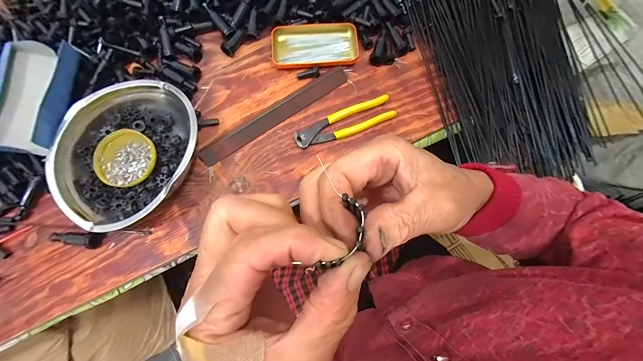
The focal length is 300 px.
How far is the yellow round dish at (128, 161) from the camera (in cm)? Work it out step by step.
Opposite edges: (92, 158), (157, 158)
Actual size across the line of sight ~ 9.4 cm
Size in pixels = 157 - 92 = 65 px
Depth = focal length * actual size / size in pixels = 300 * 9.4 / 65 = 43.4 cm
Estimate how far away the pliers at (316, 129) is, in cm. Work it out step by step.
Opposite edges: (296, 142), (388, 95)
Actual size across the line of sight ~ 16.4 cm
Size in pixels = sqrt((388 - 296)**2 + (142 - 95)**2) = 103 px
Depth = focal length * actual size / size in pixels = 300 * 16.4 / 103 = 47.8 cm
